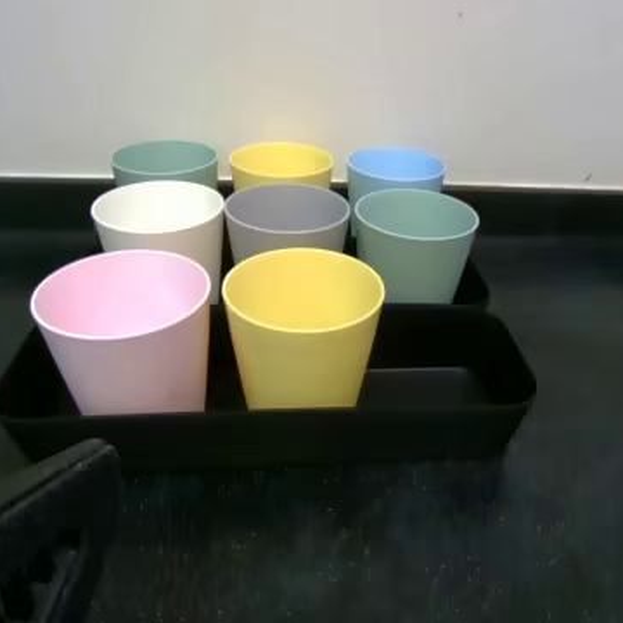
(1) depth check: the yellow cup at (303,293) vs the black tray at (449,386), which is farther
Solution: the black tray
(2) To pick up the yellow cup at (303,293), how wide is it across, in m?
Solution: 0.064 metres
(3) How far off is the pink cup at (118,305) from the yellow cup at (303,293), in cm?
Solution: 9.1 centimetres
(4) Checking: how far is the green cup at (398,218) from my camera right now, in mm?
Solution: 370 millimetres
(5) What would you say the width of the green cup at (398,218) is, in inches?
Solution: 2.6 inches
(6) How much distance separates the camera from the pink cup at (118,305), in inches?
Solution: 10.8 inches
